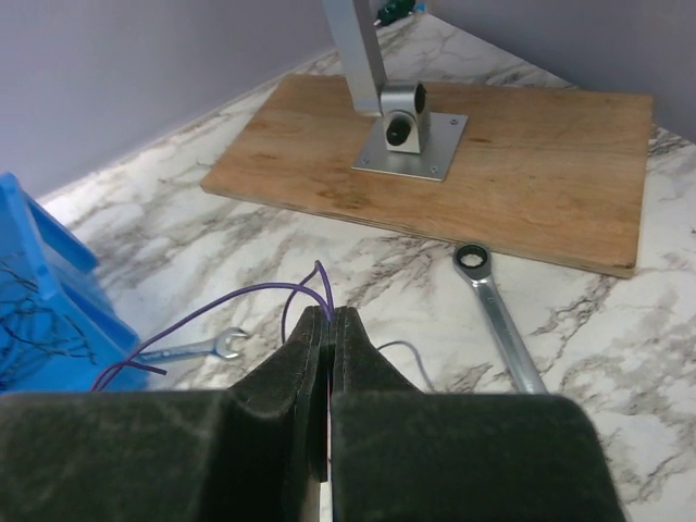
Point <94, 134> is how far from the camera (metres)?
Approx. 0.562 m.
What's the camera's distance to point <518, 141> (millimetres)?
Approx. 427 mm.
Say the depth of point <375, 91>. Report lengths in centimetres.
Approx. 40.1 cm.
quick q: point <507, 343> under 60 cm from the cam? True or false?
True.
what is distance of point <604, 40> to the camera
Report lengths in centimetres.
Approx. 44.3 cm.
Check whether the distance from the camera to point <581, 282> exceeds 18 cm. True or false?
True.
